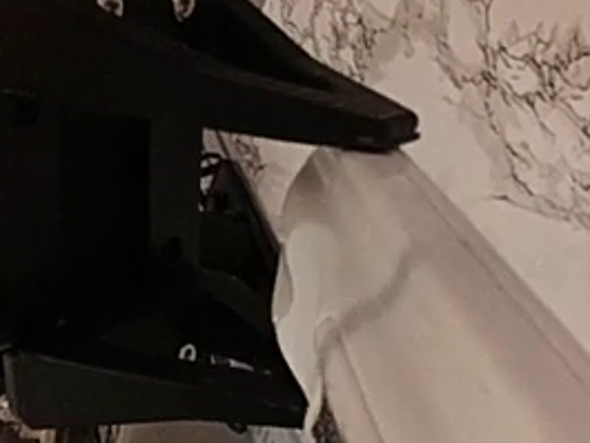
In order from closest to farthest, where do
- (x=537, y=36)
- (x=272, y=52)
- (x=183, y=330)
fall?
(x=272, y=52)
(x=183, y=330)
(x=537, y=36)

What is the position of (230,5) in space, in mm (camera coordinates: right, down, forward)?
(-15, -47, 164)

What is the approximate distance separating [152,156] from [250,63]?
0.118 ft

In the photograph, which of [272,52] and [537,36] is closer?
[272,52]

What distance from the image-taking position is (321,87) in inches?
5.62

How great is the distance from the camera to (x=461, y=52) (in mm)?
363

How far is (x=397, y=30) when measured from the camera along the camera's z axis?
0.423 metres

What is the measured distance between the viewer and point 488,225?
0.330m

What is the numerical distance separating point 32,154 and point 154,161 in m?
0.034

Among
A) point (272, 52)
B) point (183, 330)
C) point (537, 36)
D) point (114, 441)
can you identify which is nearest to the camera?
point (272, 52)

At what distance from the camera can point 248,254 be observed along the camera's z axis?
55.4 centimetres

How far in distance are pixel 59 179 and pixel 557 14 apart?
0.740ft

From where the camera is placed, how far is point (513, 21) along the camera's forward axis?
12.96 inches

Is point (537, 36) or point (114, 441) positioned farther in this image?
point (114, 441)

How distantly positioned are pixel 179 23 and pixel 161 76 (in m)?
0.039

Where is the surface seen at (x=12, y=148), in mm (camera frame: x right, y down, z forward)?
(-59, -15, 152)

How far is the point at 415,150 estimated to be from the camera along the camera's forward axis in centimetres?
39.1

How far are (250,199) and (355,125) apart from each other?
0.473m

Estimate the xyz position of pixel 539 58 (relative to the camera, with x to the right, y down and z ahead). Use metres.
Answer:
(0.103, -0.069, 0.309)

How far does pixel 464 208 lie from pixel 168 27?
215 millimetres

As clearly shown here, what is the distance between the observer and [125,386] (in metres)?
0.154

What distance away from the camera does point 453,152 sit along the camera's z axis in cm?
36.1
